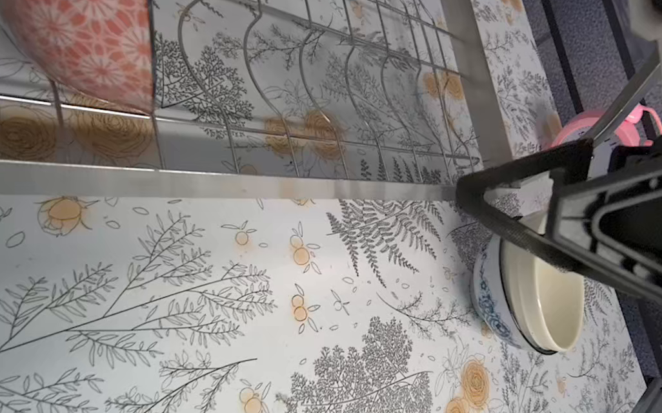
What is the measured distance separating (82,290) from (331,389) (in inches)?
5.99

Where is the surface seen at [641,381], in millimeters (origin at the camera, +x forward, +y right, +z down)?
(582, 463, 244)

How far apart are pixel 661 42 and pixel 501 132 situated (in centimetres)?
20.6

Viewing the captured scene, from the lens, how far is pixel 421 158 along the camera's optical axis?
1.360 feet

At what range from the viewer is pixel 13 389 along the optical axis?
0.189 meters

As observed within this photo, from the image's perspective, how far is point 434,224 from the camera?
39.4 centimetres

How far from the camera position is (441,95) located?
468mm

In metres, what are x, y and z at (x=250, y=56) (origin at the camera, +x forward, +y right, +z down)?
(0.326, -0.054, -0.097)

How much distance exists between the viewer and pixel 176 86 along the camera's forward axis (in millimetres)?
283

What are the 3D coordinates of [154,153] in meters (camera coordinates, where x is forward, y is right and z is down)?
(0.261, -0.098, -0.026)

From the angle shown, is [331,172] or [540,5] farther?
[540,5]

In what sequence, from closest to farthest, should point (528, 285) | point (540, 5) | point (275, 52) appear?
point (528, 285) → point (275, 52) → point (540, 5)

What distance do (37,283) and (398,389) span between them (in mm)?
229

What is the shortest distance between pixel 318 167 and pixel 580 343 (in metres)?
0.407

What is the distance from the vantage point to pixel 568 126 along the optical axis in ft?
1.830

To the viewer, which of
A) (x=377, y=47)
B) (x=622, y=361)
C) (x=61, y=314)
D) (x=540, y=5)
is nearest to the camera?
(x=61, y=314)

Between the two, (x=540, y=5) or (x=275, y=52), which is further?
(x=540, y=5)

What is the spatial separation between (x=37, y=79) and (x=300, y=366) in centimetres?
19.9

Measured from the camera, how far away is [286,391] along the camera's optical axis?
25.8 cm

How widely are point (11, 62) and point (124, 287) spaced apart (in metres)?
0.114

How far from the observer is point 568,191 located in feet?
0.453

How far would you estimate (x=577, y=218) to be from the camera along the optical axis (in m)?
0.138

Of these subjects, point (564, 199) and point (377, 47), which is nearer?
point (564, 199)
